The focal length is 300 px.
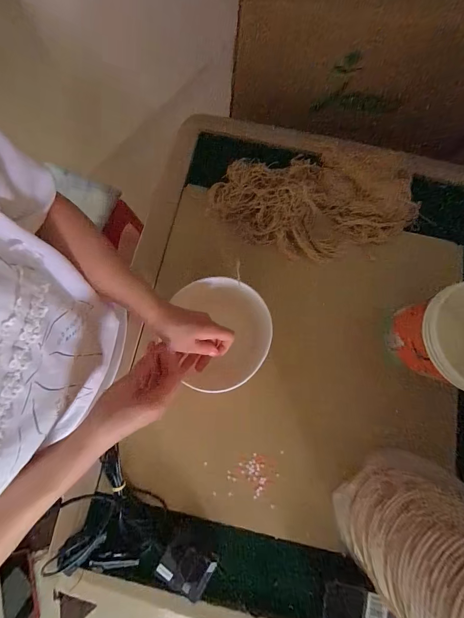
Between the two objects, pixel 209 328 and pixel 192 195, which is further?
pixel 192 195

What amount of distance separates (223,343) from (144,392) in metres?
0.135

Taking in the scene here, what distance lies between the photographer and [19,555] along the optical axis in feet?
2.540

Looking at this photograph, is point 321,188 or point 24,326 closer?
point 24,326

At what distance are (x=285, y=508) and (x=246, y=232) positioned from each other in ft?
1.619

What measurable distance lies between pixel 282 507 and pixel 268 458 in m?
0.076

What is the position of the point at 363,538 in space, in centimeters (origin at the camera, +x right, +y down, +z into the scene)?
(19.9, 34.4, 49.3)

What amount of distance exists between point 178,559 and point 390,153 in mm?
851

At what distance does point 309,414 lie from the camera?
1.880 ft

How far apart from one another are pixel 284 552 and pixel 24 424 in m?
0.477

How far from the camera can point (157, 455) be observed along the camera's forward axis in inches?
21.29

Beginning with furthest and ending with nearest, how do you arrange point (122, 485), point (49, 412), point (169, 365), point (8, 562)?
point (8, 562) > point (122, 485) > point (169, 365) > point (49, 412)

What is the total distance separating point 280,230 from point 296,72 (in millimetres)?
328

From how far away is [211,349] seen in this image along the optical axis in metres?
0.428

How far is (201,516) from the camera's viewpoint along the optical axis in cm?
52.4

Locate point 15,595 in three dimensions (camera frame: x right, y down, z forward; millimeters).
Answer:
(-529, 691, 766)

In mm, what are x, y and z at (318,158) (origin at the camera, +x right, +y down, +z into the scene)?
(185, -326, 614)

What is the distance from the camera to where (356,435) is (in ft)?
1.781

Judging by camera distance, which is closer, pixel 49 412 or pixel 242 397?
pixel 49 412

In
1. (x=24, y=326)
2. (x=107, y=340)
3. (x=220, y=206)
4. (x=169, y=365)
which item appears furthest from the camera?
(x=220, y=206)

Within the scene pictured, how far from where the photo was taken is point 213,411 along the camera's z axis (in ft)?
1.898

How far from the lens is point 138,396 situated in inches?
13.09

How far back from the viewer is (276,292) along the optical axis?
2.024ft
